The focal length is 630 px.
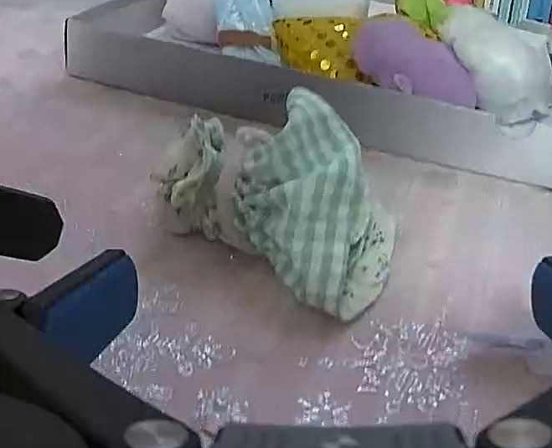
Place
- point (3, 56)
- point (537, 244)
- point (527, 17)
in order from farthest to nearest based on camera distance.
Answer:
point (527, 17) → point (3, 56) → point (537, 244)

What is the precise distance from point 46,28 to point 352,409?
1.234 ft

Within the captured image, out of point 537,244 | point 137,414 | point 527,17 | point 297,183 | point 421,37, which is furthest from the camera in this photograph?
point 527,17

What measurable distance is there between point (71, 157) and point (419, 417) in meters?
0.20

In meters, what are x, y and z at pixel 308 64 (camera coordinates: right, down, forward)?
(0.018, -0.092, 0.353)

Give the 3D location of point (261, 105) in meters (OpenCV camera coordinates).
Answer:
(-0.008, -0.063, 0.329)

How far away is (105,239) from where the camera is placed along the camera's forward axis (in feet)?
0.81

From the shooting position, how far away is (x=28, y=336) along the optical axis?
0.291 ft

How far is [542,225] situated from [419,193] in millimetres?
61

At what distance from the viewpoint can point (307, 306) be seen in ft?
0.73

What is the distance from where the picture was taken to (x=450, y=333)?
0.708ft

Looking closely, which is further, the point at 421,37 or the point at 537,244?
the point at 421,37

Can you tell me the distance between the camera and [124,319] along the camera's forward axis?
0.14 metres

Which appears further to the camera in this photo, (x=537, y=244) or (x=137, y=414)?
(x=537, y=244)

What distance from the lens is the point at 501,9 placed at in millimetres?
567

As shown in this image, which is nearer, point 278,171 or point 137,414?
point 137,414

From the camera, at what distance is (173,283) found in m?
0.23

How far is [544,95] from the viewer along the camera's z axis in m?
0.33

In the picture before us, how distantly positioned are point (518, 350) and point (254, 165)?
0.12 metres

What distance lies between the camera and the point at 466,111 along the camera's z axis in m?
0.29

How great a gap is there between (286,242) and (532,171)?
0.15m

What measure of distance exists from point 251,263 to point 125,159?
96mm

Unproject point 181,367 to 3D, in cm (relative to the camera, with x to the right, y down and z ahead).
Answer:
(-3.1, 4.7, 19.7)
